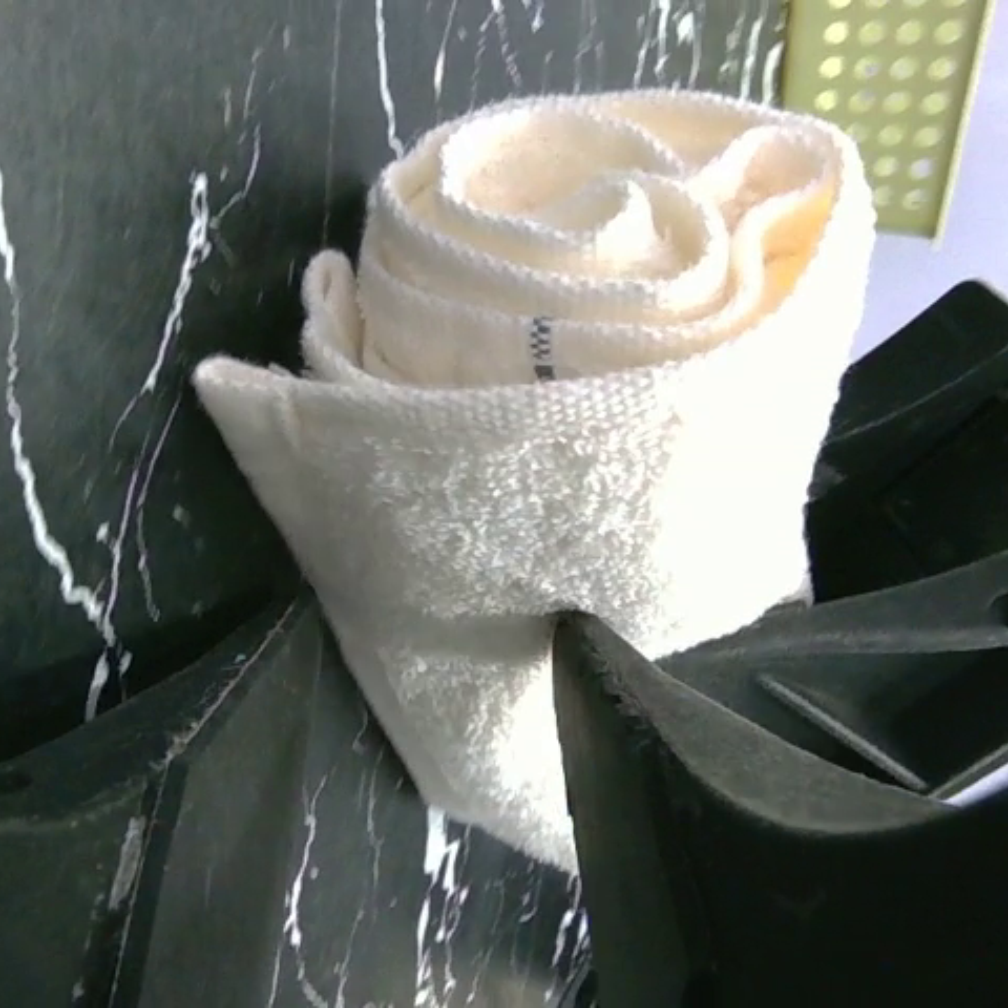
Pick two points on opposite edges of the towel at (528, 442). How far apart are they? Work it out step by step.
Physical size: about 11.0 cm
Opposite edges: (346, 665), (796, 115)
Size in pixels = sqrt((796 - 346)^2 + (665 - 115)^2) = 711 px
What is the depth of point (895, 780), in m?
0.17
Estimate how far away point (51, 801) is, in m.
0.07
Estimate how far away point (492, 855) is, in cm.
27.6
